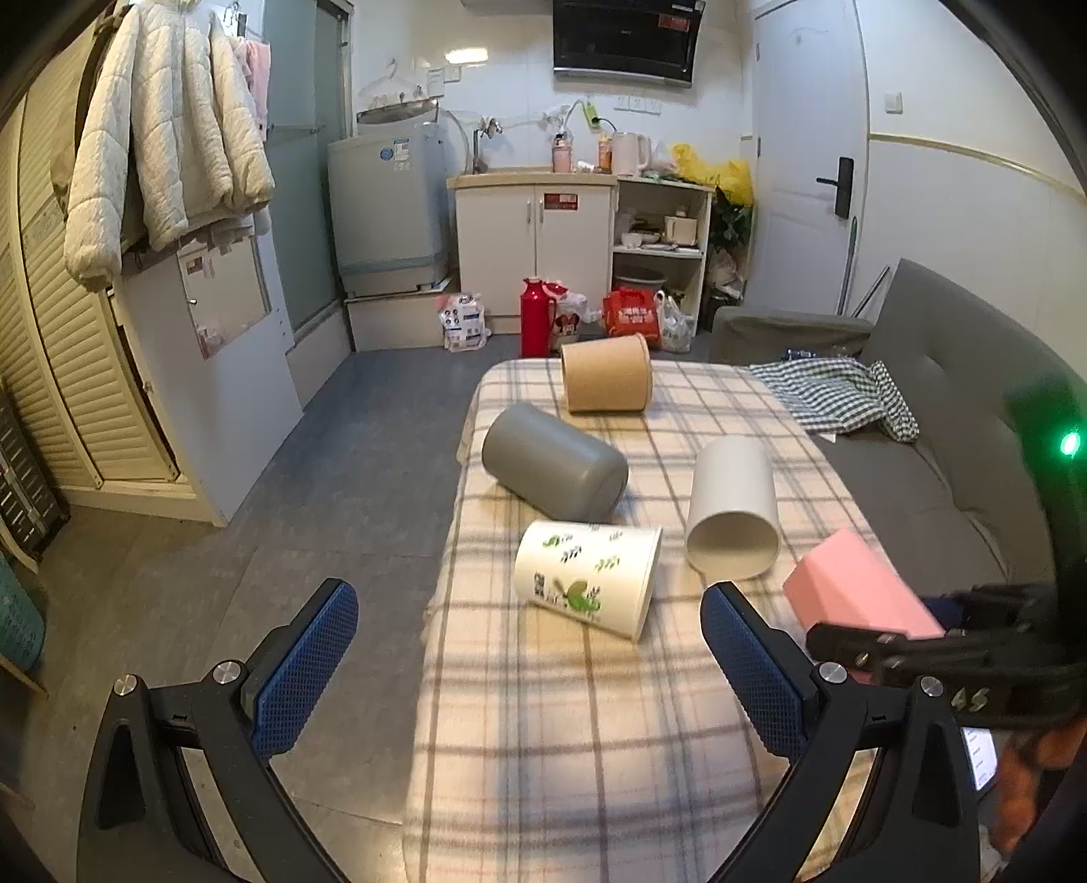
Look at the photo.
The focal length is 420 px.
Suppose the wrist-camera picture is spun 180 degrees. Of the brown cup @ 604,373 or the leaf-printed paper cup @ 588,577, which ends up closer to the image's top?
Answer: the leaf-printed paper cup
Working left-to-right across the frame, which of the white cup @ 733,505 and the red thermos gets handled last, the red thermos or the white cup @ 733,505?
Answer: the white cup
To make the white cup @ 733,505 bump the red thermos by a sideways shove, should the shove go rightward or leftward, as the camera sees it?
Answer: leftward
